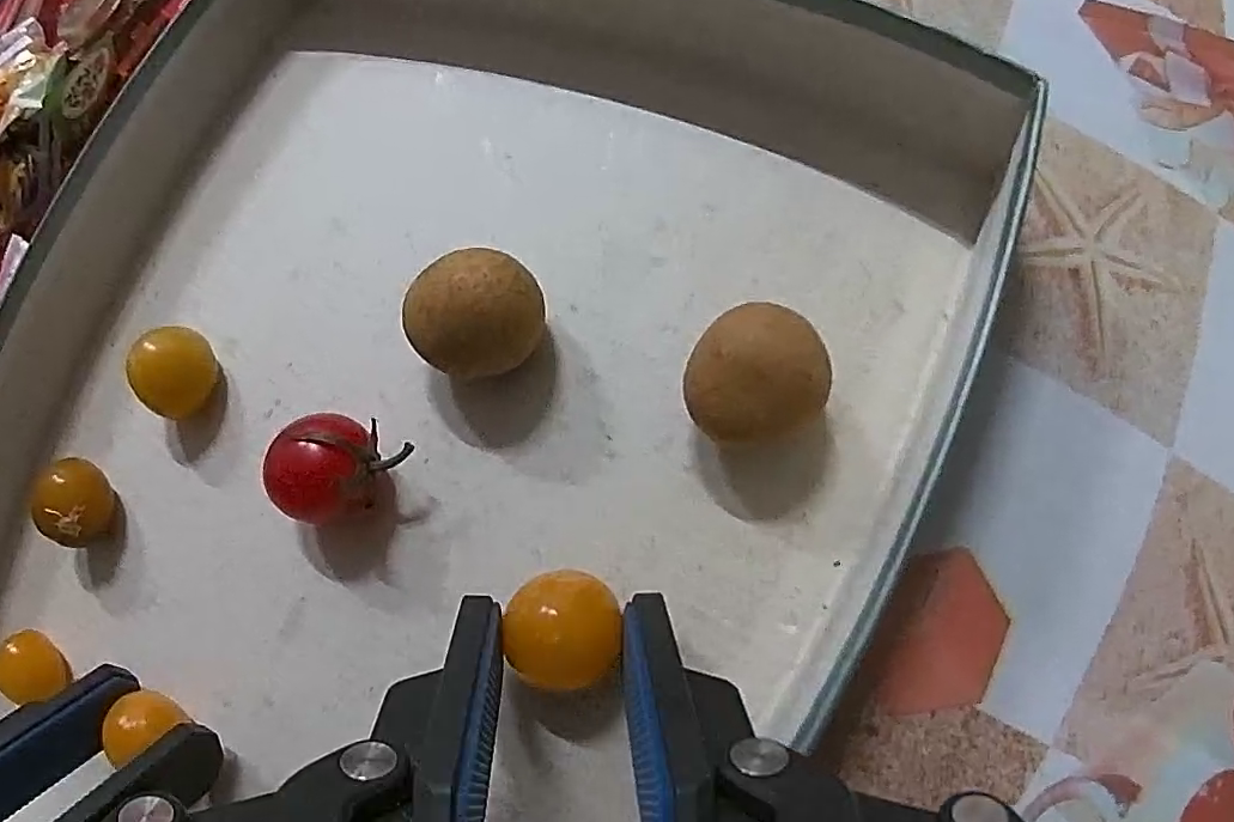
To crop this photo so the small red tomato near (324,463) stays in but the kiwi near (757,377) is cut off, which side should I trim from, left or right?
Right
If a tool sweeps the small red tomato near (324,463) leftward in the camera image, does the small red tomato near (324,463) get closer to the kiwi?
No
